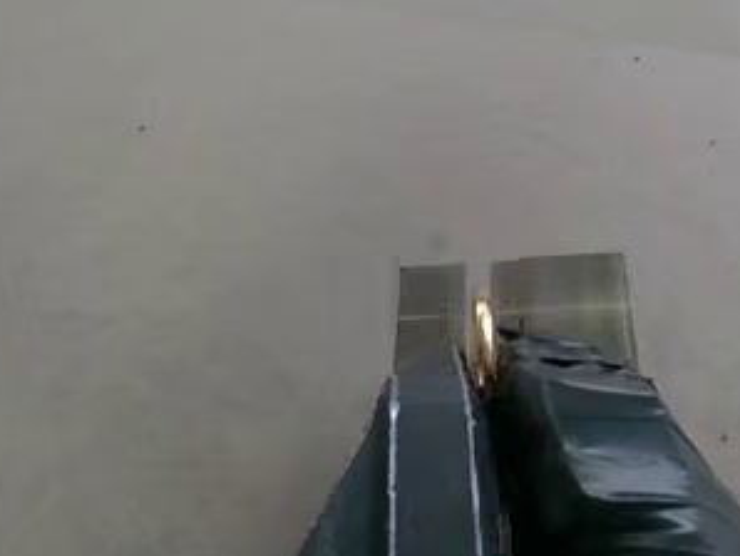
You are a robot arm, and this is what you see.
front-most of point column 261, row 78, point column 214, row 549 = point column 214, row 549
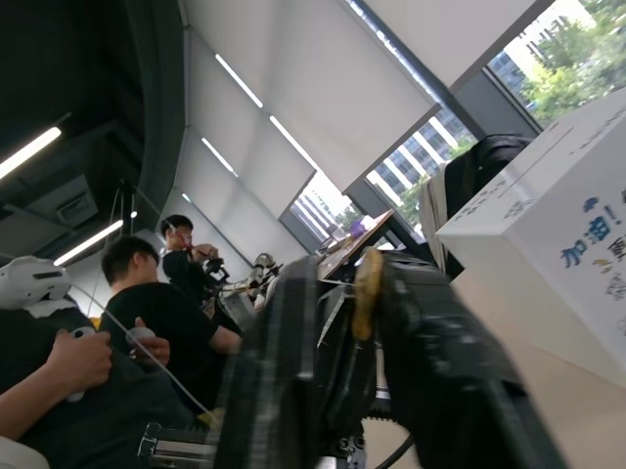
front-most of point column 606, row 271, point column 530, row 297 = point column 606, row 271
